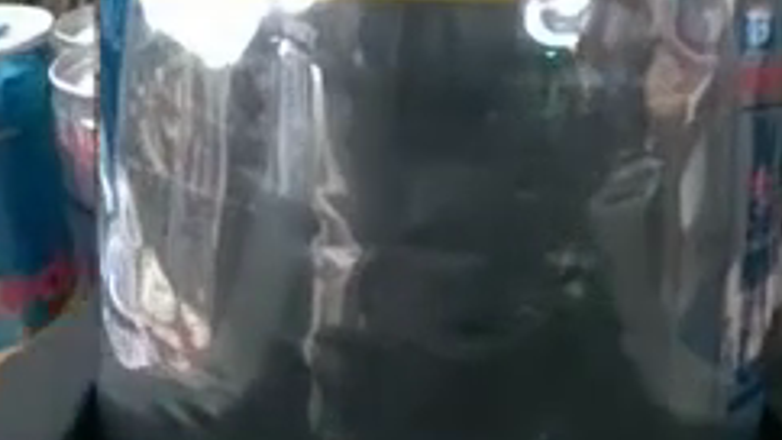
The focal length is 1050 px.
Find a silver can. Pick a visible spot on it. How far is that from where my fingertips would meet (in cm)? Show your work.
Where the fingertips would meet: pixel (362, 326), depth ≈ 11.0 cm
Silver can: pixel (444, 46), depth ≈ 6.1 cm
Ahead = object depth - fingertip depth = 6.1 - 11.0 = -4.9 cm
Right of the fingertips ≈ 0.0 cm
Down from the fingertips ≈ -2.5 cm
Distance = √(ahead² + right² + down²) = √((-4.9)² + 0.0² + (-2.5)²) = 5.5 cm
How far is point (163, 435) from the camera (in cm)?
7.2
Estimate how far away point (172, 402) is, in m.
0.07
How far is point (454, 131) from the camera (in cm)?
6.1
